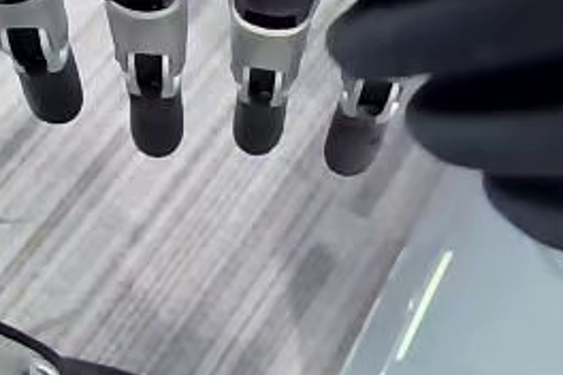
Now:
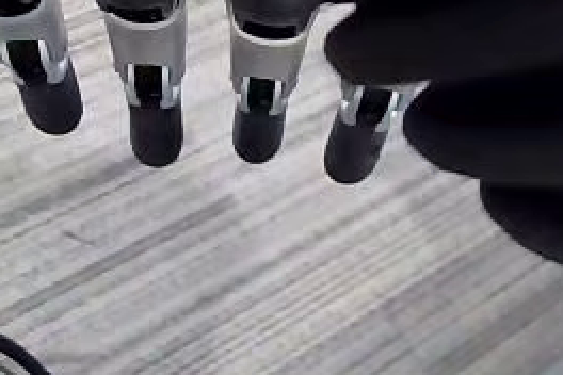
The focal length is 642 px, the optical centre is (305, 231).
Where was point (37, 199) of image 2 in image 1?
out of view
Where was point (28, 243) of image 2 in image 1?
out of view
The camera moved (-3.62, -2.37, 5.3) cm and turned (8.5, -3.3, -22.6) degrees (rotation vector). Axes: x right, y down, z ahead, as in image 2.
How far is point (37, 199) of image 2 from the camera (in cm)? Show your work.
Match in image 1: out of view, so can't triangulate
Depth ≈ 51.1 cm
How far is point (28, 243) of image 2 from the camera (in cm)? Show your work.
Match in image 1: out of view, so can't triangulate
Depth ≈ 50.1 cm
